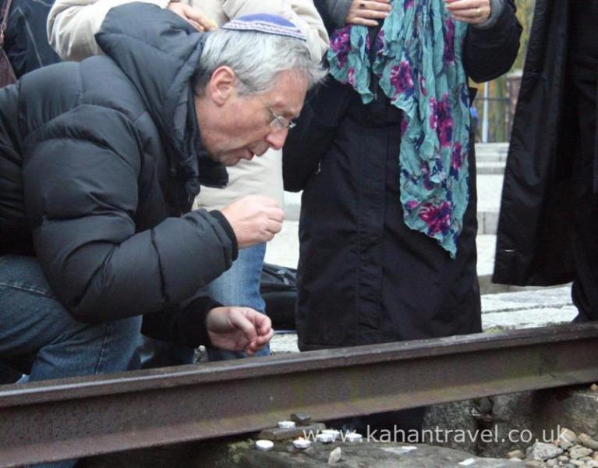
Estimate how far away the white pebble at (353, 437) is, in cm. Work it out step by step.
Endpoints: (345, 437), (362, 437)
Real size ≈ 4.8 cm
Size in pixels = 362 − 345 = 17 px
Focal length ≈ 2060 px
Depth = focal length × real size ÷ size in pixels = 2060 × 4.8 ÷ 17 = 581.6 cm
